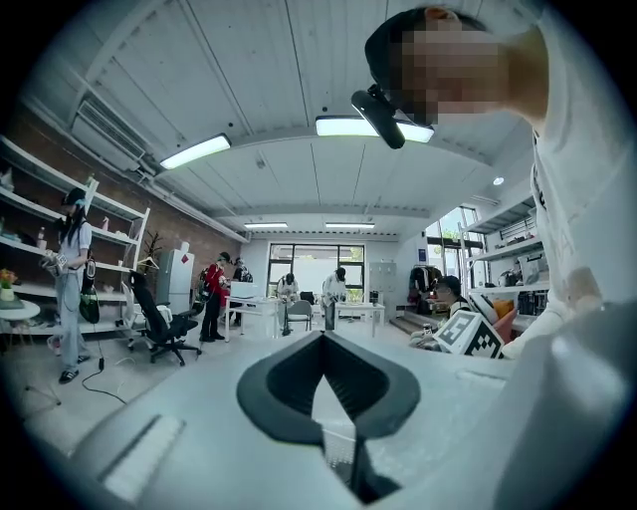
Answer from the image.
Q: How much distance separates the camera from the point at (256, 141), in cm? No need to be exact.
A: 151 cm
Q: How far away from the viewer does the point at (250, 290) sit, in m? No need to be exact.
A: 2.38 m
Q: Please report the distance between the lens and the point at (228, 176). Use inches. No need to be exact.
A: 94 in
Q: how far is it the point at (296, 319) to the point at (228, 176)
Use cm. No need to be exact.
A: 300 cm
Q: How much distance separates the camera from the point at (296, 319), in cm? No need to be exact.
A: 274 cm
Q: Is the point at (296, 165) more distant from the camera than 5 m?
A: no
